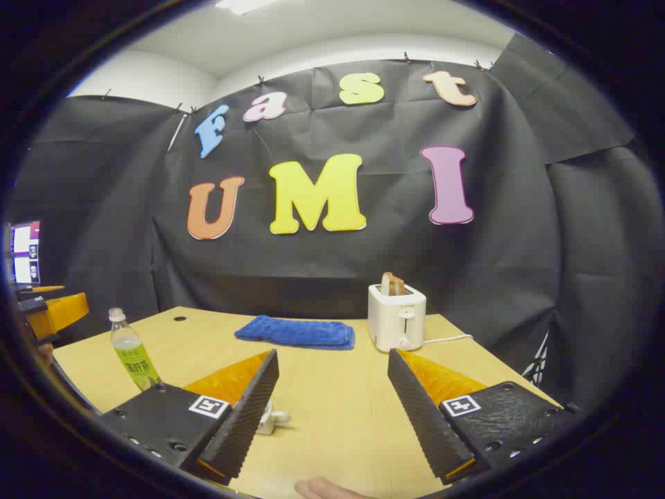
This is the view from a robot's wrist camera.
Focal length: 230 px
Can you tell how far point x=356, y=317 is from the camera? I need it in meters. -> 0.724 meters
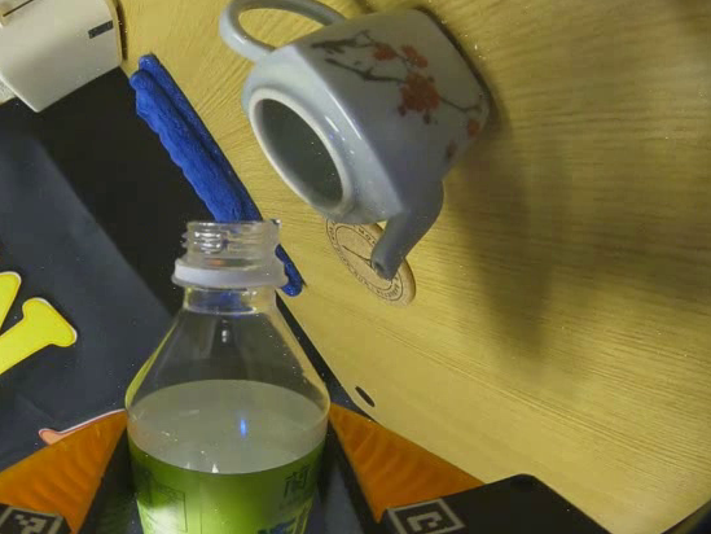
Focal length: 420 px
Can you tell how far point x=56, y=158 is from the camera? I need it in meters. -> 0.446 meters
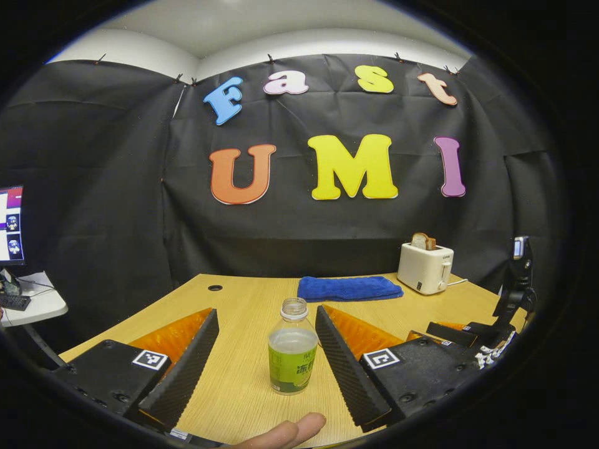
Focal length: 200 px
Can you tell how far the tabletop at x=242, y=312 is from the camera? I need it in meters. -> 0.449 meters
